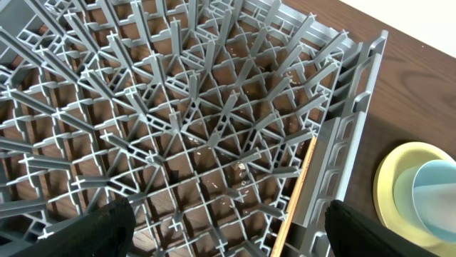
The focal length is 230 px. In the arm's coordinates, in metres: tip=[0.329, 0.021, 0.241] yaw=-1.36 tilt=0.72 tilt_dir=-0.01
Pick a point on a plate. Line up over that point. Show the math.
Plate: pixel (414, 153)
Spot straight below the gripper: (195, 193)
Error right in the picture: about 0.365 m
Error up in the picture: about 0.066 m
Picture right, in the arm's axes = (cos(yaw), sin(yaw)) = (cos(-1.36), sin(-1.36)) = (0.209, -0.978)
Picture up, in the arm's axes = (-sin(yaw), cos(yaw)) = (0.978, 0.209)
Move = error right * picture right + error up * picture up = 0.365 * (0.209, -0.978) + 0.066 * (0.978, 0.209) = (0.141, -0.343) m
Goal = tip + move = (0.329, 0.021) + (0.141, -0.343) = (0.470, -0.322) m
Distance to move = sqrt(0.141^2 + (-0.343)^2) = 0.371 m
Lined up already (within 0.02 m)? 0.371 >= 0.02, so no
